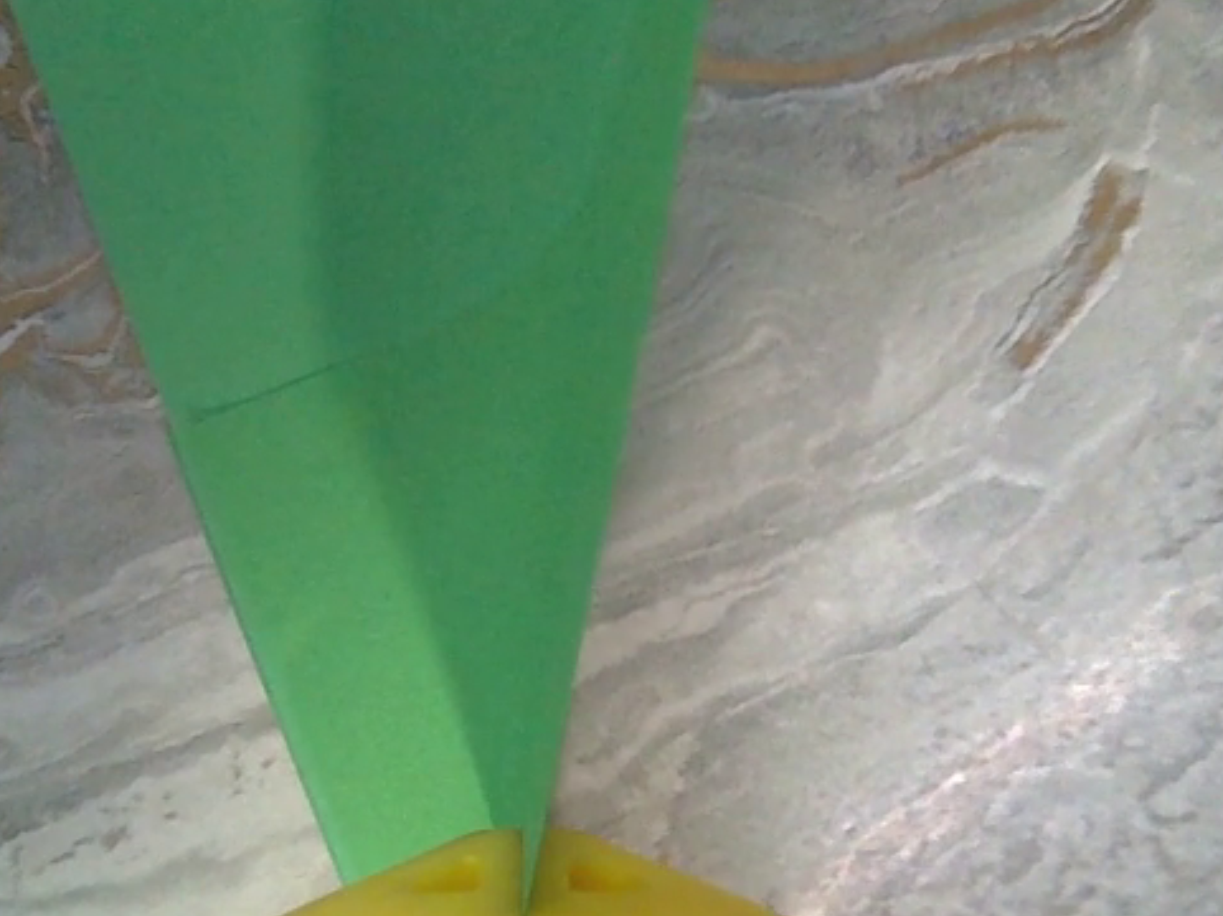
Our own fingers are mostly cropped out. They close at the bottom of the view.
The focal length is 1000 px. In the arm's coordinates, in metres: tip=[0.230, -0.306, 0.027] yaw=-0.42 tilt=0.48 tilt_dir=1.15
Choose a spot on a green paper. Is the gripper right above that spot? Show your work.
Green paper: pixel (389, 282)
Spot straight below the gripper: (516, 848)
Gap right in the image ≈ -0.014 m
Gap up in the image ≈ 0.060 m
Image right, in the arm's axes = (cos(yaw), sin(yaw)) = (cos(-0.42), sin(-0.42)) = (0.913, -0.408)
Image up, in the arm's axes = (-sin(yaw), cos(yaw)) = (0.408, 0.913)
Move = gap right × image right + gap up × image up = -0.014 × (0.913, -0.408) + 0.060 × (0.408, 0.913) = (0.012, 0.060) m
New position = tip + move = (0.230, -0.306) + (0.012, 0.060) = (0.242, -0.246) m
Length of the move = √(0.012² + 0.060²) = 0.061 m
Lined up (within 0.02 m)? 0.061 ≥ 0.02, so no
